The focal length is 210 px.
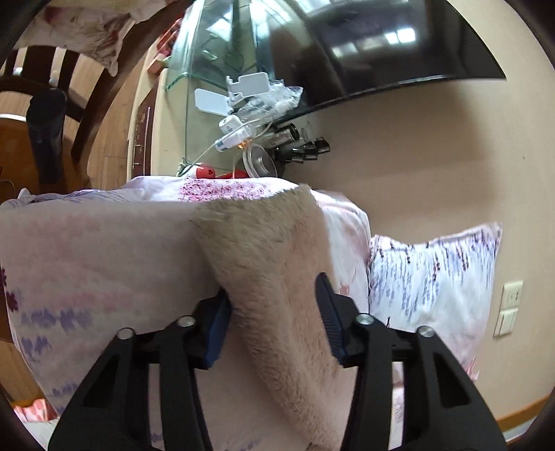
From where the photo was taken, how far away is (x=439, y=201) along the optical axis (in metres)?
0.457

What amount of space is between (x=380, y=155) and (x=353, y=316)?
588mm

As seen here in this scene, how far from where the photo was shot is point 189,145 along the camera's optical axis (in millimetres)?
492

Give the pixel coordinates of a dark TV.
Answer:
[381,45]

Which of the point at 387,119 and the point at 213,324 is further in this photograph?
the point at 387,119

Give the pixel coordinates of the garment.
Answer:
[270,243]

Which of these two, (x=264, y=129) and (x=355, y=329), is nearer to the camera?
(x=355, y=329)

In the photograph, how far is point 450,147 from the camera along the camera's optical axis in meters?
0.420

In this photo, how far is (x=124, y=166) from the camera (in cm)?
59.6

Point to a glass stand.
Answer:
(208, 52)

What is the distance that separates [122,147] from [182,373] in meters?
0.816

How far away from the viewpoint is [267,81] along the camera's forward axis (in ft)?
1.368

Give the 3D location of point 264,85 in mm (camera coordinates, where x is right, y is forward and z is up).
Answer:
(-27, 421, 325)

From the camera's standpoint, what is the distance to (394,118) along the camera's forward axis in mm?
504

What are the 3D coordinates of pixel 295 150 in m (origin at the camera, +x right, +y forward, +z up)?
(0.056, 0.607, 0.220)

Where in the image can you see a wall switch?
[510, 304]

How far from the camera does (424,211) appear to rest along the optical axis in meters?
0.484

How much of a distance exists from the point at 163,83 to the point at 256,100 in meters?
0.293

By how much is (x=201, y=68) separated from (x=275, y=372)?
2.104 ft

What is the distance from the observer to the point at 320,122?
0.621 m

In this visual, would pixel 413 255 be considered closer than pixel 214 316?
No
